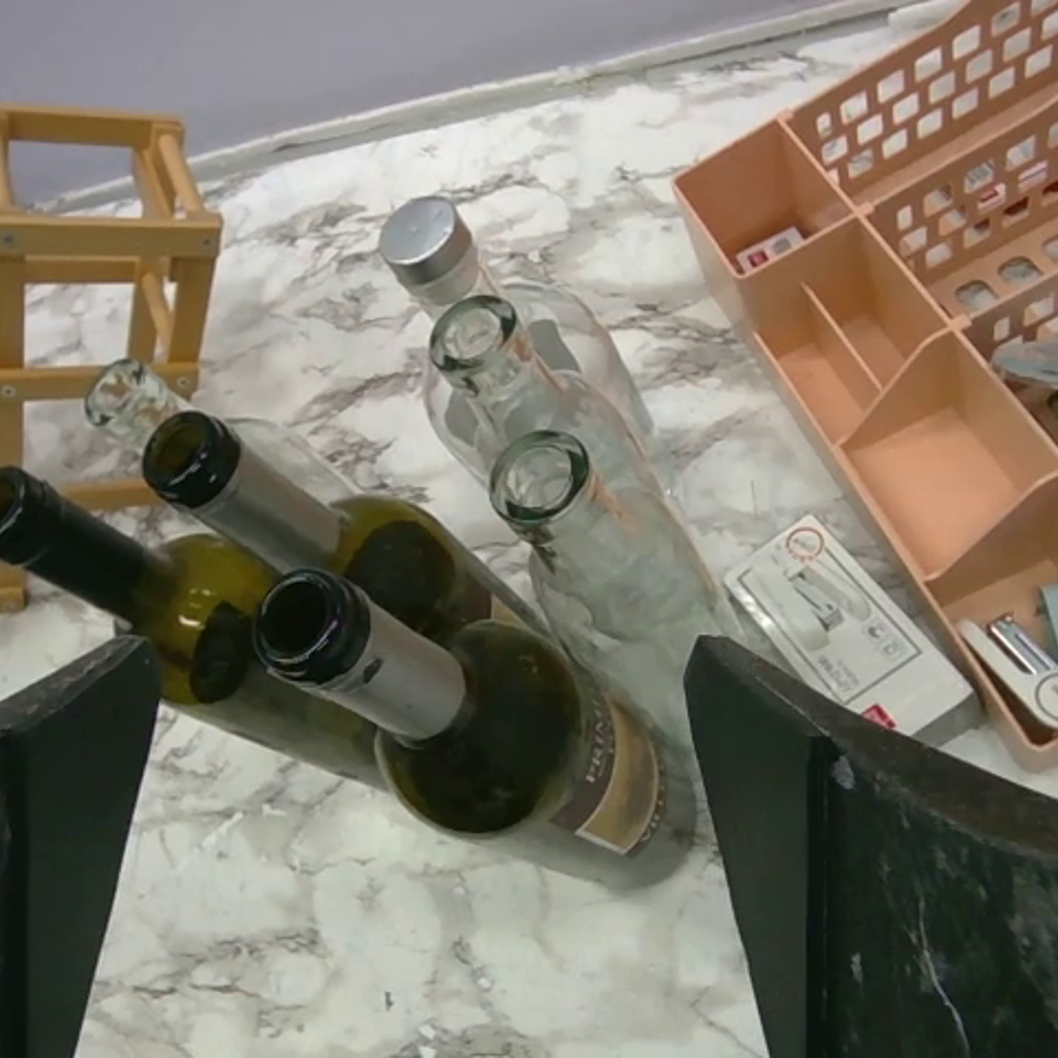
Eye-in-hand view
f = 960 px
[request] is the silver cap thinner than 0.01m across
[reply] Nope
[request] Checking: how far is the small bottle located at (366, 538) from my camera right now?
[reply] Approximately 0.327m
[request] Estimate the true distance between the rack located at (1054, 170) and the small bottle located at (366, 538).
[reply] Approximately 0.410m
[request] Which is farther out, the silver cap or the rack located at (1054, 170)?
[reply] The rack
